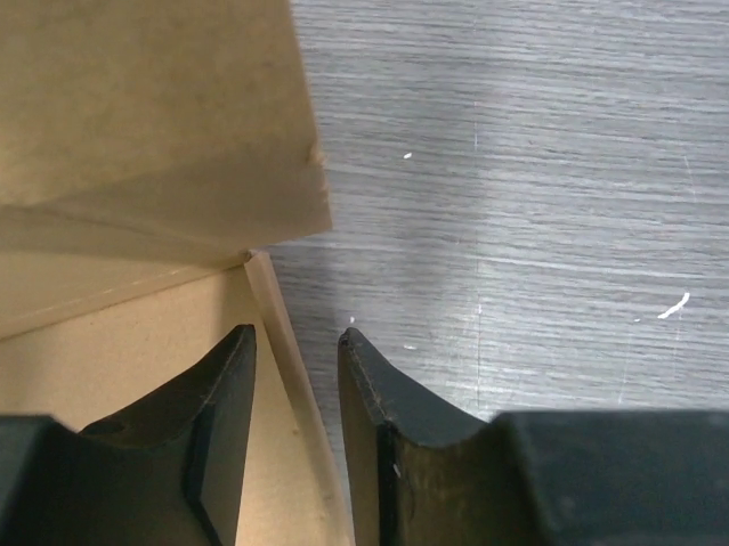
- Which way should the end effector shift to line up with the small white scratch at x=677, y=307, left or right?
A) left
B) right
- B
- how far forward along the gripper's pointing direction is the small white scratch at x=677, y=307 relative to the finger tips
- 14mm
